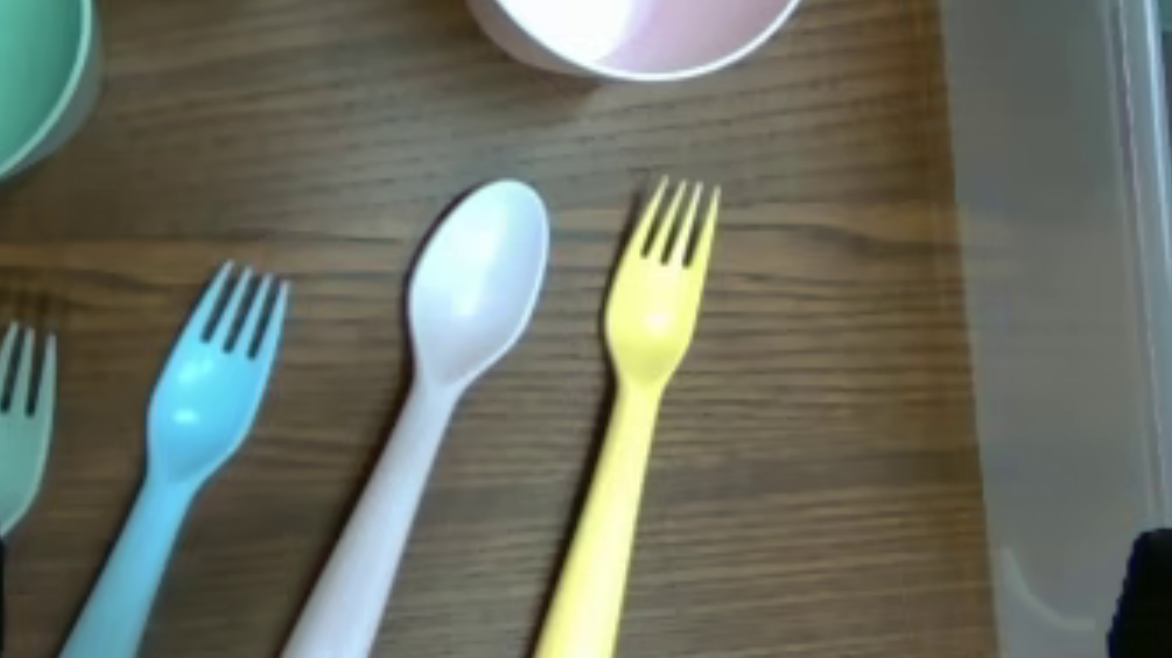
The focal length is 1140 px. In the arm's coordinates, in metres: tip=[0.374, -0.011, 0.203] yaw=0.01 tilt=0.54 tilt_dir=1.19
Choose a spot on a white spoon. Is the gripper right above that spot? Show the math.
White spoon: at (481, 267)
Spot straight below the gripper: (387, 319)
Offset right in the image ≈ 0.023 m
Offset up in the image ≈ 0.015 m
Image right, in the arm's axes = (cos(yaw), sin(yaw)) = (cos(0.01), sin(0.01)) = (1.000, 0.010)
Image up, in the arm's axes = (-sin(yaw), cos(yaw)) = (-0.010, 1.000)
Move = offset right × image right + offset up × image up = 0.023 × (1.000, 0.010) + 0.015 × (-0.010, 1.000) = (0.023, 0.015) m
Goal = tip + move = (0.374, -0.011) + (0.023, 0.015) = (0.397, 0.004) m
Length of the move = √(0.023² + 0.015²) = 0.027 m
Lined up (within 0.02 m)? 0.027 ≥ 0.02, so no
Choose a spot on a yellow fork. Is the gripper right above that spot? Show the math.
Yellow fork: at (669, 250)
Spot straight below the gripper: (387, 319)
Offset right in the image ≈ 0.078 m
Offset up in the image ≈ 0.019 m
Image right, in the arm's axes = (cos(yaw), sin(yaw)) = (cos(0.01), sin(0.01)) = (1.000, 0.010)
Image up, in the arm's axes = (-sin(yaw), cos(yaw)) = (-0.010, 1.000)
Move = offset right × image right + offset up × image up = 0.078 × (1.000, 0.010) + 0.019 × (-0.010, 1.000) = (0.078, 0.020) m
Goal = tip + move = (0.374, -0.011) + (0.078, 0.020) = (0.452, 0.009) m
Length of the move = √(0.078² + 0.020²) = 0.081 m
Lined up (within 0.02 m)? 0.081 ≥ 0.02, so no
